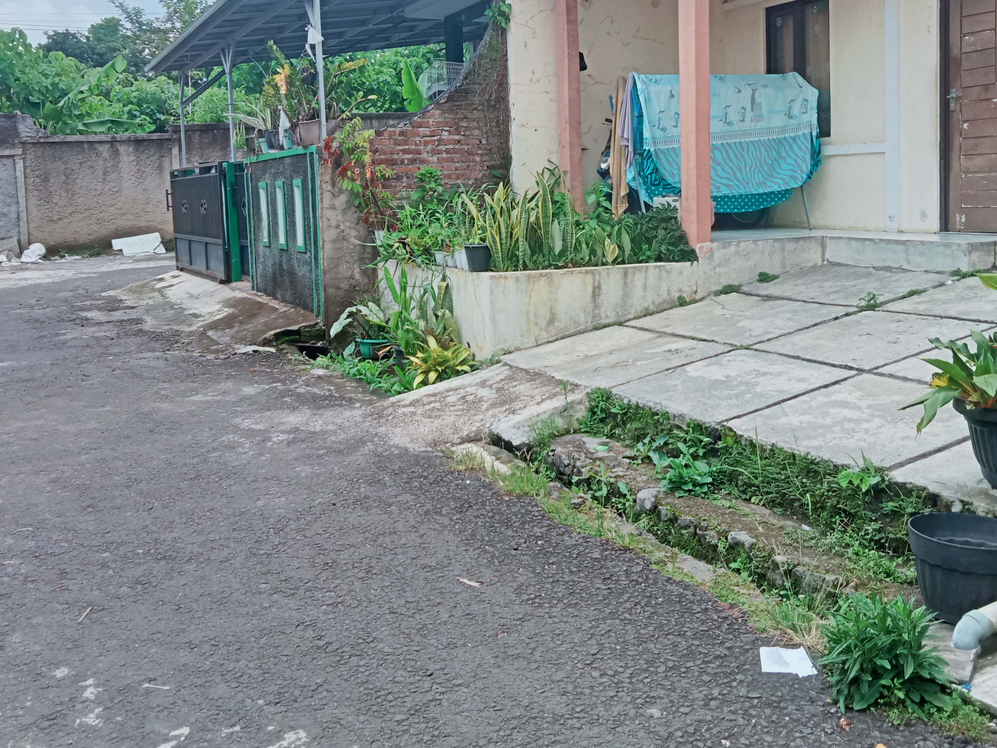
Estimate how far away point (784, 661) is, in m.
3.371
